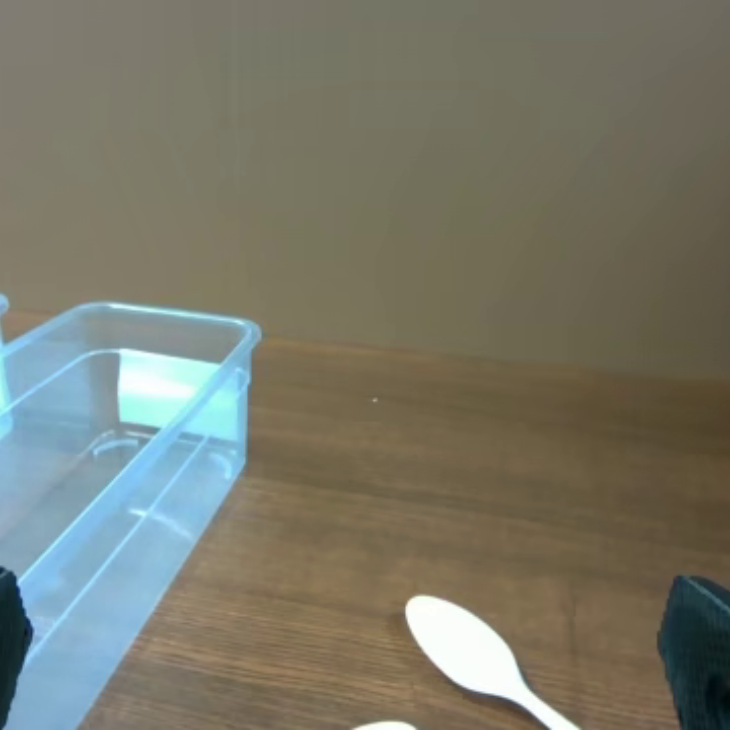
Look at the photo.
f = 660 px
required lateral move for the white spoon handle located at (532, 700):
right
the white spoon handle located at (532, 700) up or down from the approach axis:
down
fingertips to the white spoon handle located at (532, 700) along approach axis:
13.2 cm
